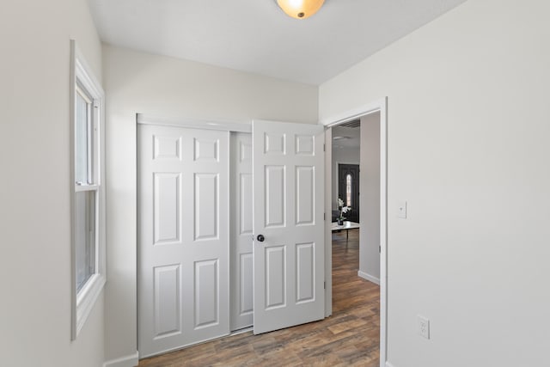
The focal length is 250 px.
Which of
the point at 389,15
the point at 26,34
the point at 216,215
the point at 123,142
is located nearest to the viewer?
the point at 26,34

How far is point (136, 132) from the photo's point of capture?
2062 millimetres

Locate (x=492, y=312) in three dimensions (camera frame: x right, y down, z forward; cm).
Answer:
(117, 69, 137)

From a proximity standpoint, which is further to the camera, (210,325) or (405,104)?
(210,325)

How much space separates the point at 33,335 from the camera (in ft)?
2.78

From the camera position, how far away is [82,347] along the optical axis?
4.55ft

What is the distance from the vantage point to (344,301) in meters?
3.23

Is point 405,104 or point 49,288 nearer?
point 49,288

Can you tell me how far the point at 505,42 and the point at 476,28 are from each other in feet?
0.65

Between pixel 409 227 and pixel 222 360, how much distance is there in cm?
183

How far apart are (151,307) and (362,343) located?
1.91 meters

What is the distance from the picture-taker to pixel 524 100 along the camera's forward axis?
1.25 meters

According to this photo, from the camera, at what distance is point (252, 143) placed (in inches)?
99.7

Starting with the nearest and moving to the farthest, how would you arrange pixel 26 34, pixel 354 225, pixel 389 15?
pixel 26 34 → pixel 389 15 → pixel 354 225

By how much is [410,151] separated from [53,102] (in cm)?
201

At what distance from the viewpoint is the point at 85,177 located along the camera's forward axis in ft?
5.82

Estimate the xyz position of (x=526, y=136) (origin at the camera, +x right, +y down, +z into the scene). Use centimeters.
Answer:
(123, -23, 125)

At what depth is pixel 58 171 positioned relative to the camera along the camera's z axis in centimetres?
109

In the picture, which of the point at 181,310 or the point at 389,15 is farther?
the point at 181,310

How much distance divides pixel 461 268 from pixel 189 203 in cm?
205

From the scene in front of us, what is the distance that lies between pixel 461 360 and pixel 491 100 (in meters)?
1.50

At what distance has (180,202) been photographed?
225cm

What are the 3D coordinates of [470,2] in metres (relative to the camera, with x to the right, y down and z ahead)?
(1.13, -1.04, 1.47)
